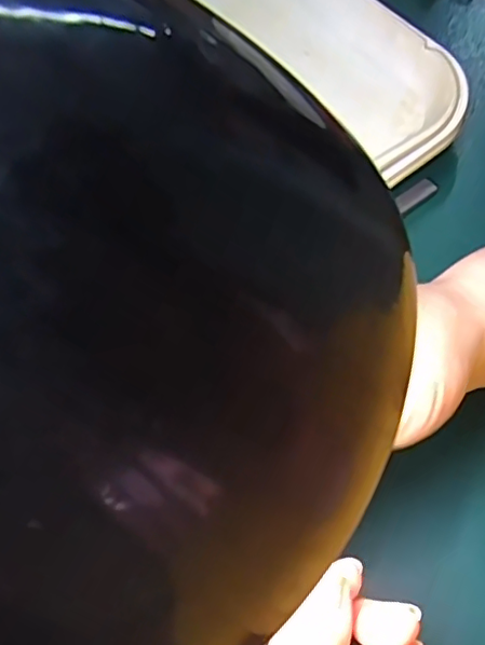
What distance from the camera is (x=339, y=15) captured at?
15.55 inches

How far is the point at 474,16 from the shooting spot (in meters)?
0.413

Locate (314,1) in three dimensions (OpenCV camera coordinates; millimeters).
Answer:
(47, -192, 406)

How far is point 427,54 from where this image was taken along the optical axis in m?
0.360

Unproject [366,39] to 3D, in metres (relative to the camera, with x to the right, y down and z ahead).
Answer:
(0.076, -0.165, 0.387)

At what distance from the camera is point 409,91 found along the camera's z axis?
0.367m

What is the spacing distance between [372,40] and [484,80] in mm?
74

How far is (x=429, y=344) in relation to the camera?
17.8cm

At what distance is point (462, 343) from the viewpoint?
0.594 feet

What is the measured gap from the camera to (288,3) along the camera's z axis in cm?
41.5

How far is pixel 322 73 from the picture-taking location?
39.3 centimetres

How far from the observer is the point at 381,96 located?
0.376 metres

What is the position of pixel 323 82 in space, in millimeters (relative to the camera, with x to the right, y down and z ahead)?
(51, -140, 390)
